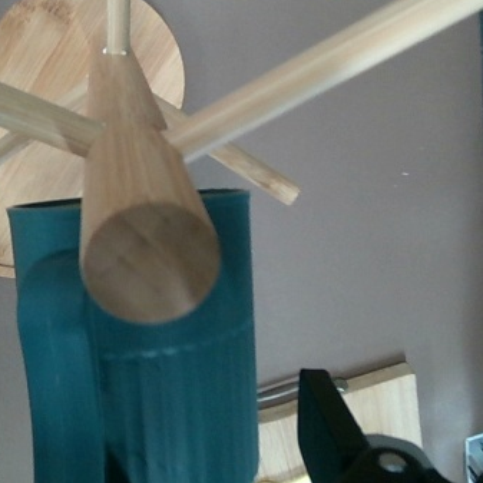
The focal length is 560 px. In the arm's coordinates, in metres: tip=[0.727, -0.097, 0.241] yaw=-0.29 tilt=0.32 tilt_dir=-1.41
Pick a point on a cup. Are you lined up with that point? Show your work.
Cup: at (132, 414)
Where the gripper would land: (134, 400)
Error right in the image: about -0.002 m
Error up in the image: about 0.016 m (measured in the arm's xy plane; from this camera angle, the point appears below the landing spot)
Image right, in the arm's axes = (cos(yaw), sin(yaw)) = (cos(-0.29), sin(-0.29)) = (0.958, -0.286)
Image up, in the arm's axes = (-sin(yaw), cos(yaw)) = (0.286, 0.958)
Move = error right * image right + error up * image up = -0.002 * (0.958, -0.286) + 0.016 * (0.286, 0.958) = (0.003, 0.016) m
Goal = tip + move = (0.727, -0.097) + (0.003, 0.016) = (0.730, -0.081) m
Distance to move = sqrt(0.003^2 + 0.016^2) = 0.016 m
Lined up (within 0.02 m)? 0.016 < 0.02, so yes
